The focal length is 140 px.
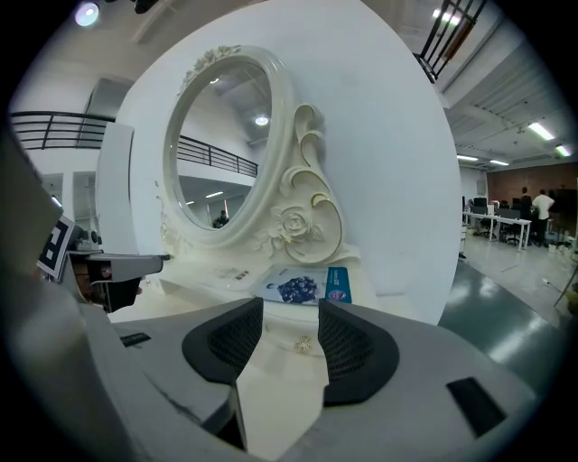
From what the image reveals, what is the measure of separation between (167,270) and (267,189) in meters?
0.43

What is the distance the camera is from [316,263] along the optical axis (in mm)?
254

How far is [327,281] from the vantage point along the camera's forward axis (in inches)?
8.12

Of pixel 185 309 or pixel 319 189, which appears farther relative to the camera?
pixel 185 309

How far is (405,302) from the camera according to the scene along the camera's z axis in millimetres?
229

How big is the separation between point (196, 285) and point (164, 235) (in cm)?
36.0

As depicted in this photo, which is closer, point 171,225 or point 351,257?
point 351,257

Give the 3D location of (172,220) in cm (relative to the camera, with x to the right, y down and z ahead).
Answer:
(-41.2, -3.4, 39.1)

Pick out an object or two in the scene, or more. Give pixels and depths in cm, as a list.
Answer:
- small flower-shaped knob (302, 344): 15.5 cm

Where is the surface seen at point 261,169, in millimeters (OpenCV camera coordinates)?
(-55, -119, 250)

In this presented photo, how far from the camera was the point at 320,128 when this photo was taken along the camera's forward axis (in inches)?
9.28

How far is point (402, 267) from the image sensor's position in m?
0.25

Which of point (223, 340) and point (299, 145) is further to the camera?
point (299, 145)

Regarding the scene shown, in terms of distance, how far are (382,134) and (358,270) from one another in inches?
11.04

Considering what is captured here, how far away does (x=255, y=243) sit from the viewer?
298 millimetres

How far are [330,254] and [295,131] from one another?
9.23 inches

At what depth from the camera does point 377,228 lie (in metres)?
0.25

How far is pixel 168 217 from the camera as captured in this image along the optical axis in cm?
39.7
